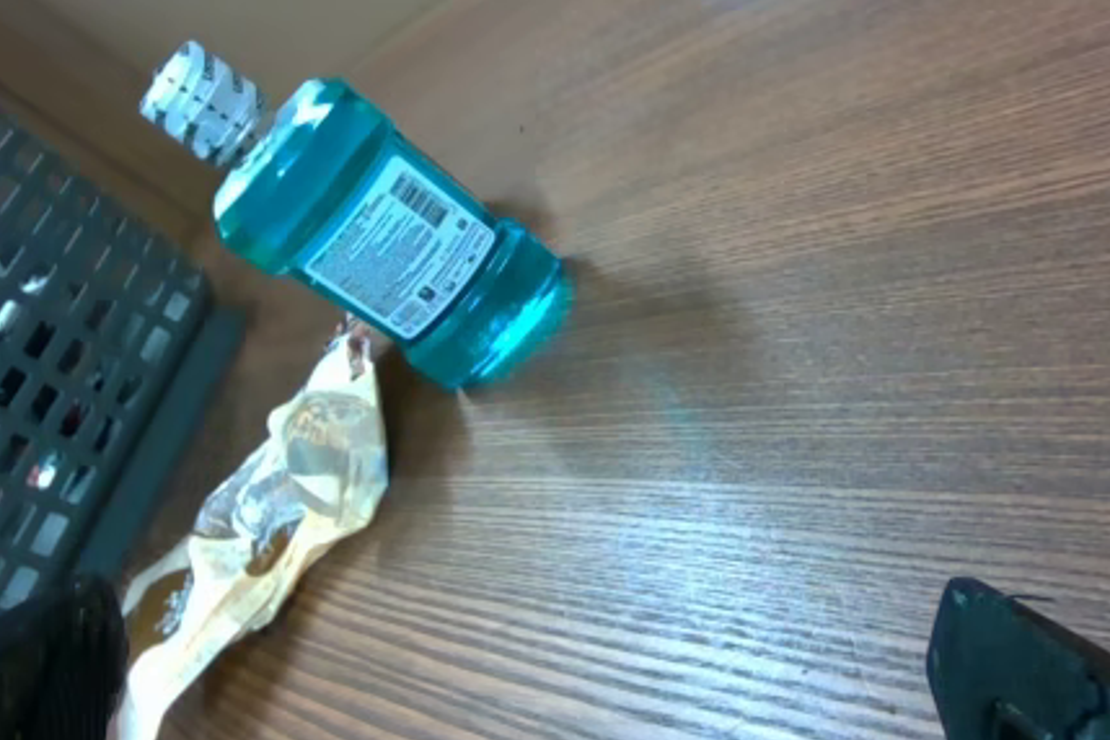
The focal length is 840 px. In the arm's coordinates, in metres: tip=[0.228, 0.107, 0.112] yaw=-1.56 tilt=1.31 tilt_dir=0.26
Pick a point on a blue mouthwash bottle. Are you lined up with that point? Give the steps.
Blue mouthwash bottle: at (342, 210)
Where the gripper would land, going straight down: below the image
Offset right in the image ≈ -0.124 m
Offset up in the image ≈ 0.207 m
Image right, in the arm's axes = (cos(yaw), sin(yaw)) = (cos(-1.56), sin(-1.56)) = (0.011, -1.000)
Image up, in the arm's axes = (-sin(yaw), cos(yaw)) = (1.000, 0.011)
Move = offset right × image right + offset up × image up = -0.124 × (0.011, -1.000) + 0.207 × (1.000, 0.011) = (0.206, 0.126) m
New position = tip + move = (0.228, 0.107) + (0.206, 0.126) = (0.434, 0.233) m
Distance to move = √(0.206² + 0.126²) = 0.241 m
Lined up (within 0.02 m)? 0.241 ≥ 0.02, so no
